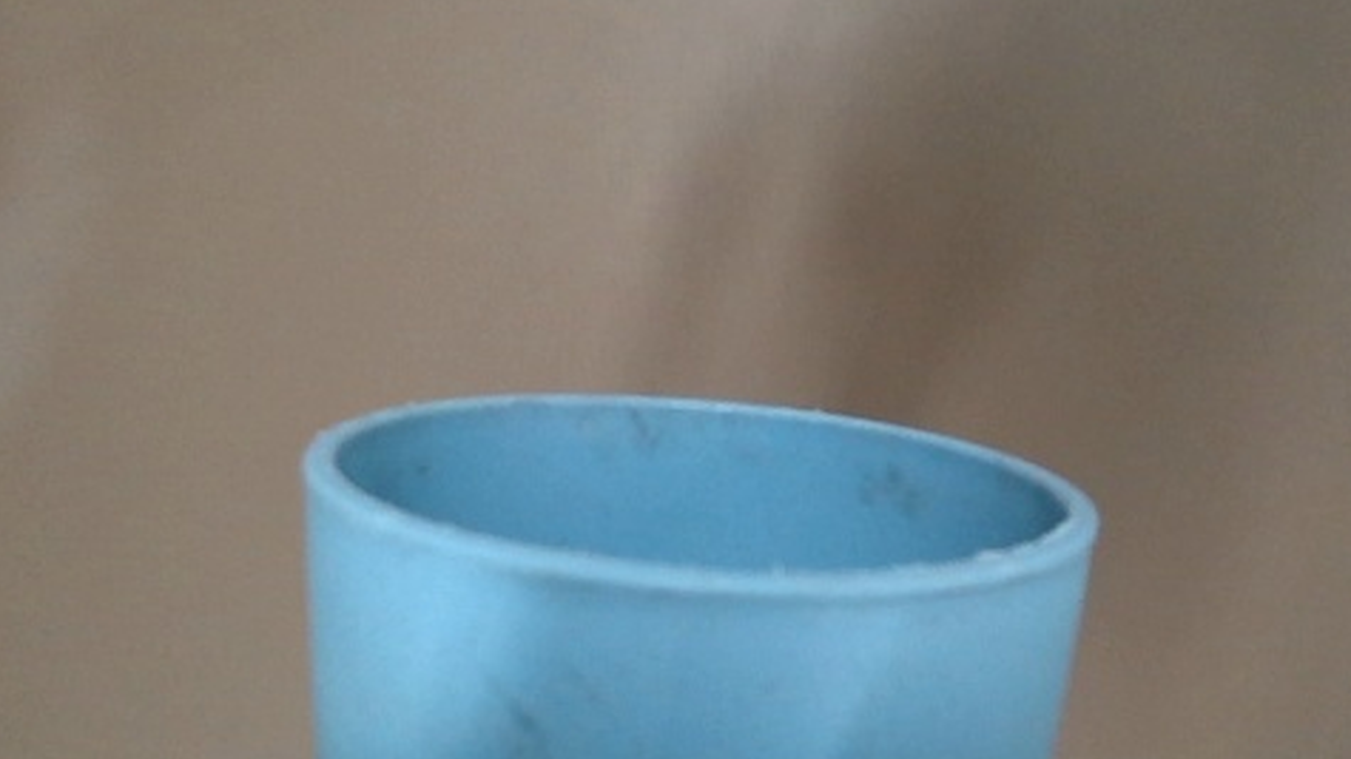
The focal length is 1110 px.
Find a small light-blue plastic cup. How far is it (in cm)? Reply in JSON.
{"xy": [689, 683], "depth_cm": 8.0}
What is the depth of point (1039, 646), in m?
0.094
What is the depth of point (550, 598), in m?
0.079
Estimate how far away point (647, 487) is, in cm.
14.5
